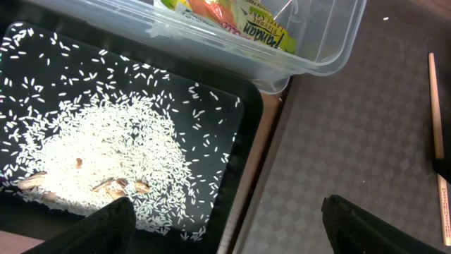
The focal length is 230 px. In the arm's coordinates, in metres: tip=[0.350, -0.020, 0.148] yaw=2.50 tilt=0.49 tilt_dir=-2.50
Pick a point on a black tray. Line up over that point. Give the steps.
Black tray: at (27, 219)
Going straight down, the gripper lands at: (204, 160)
Error right in the picture: about -0.169 m
Error up in the picture: about -0.054 m
Picture right, in the arm's axes = (cos(yaw), sin(yaw)) = (cos(2.50), sin(2.50)) = (-0.801, 0.598)
Picture up, in the arm's axes = (-sin(yaw), cos(yaw)) = (-0.598, -0.801)
Move = error right * picture right + error up * picture up = -0.169 * (-0.801, 0.598) + (-0.054) * (-0.598, -0.801) = (0.168, -0.058) m
Target = tip + move = (0.350, -0.020) + (0.168, -0.058) = (0.518, -0.078) m
Length of the move = sqrt(0.168^2 + (-0.058)^2) = 0.178 m
Lined up to begin with (within 0.02 m)? 0.178 >= 0.02, so no
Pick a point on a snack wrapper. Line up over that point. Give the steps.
Snack wrapper: at (242, 16)
Going straight down, the gripper lands at: (204, 160)
Error right in the picture: about 0.033 m
Error up in the picture: about 0.143 m
Picture right, in the arm's axes = (cos(yaw), sin(yaw)) = (cos(2.50), sin(2.50)) = (-0.801, 0.598)
Picture up, in the arm's axes = (-sin(yaw), cos(yaw)) = (-0.598, -0.801)
Move = error right * picture right + error up * picture up = 0.033 * (-0.801, 0.598) + 0.143 * (-0.598, -0.801) = (-0.112, -0.095) m
Target = tip + move = (0.350, -0.020) + (-0.112, -0.095) = (0.238, -0.115) m
Length of the move = sqrt((-0.112)^2 + (-0.095)^2) = 0.147 m
Lined up to begin with (within 0.02 m)? 0.147 >= 0.02, so no
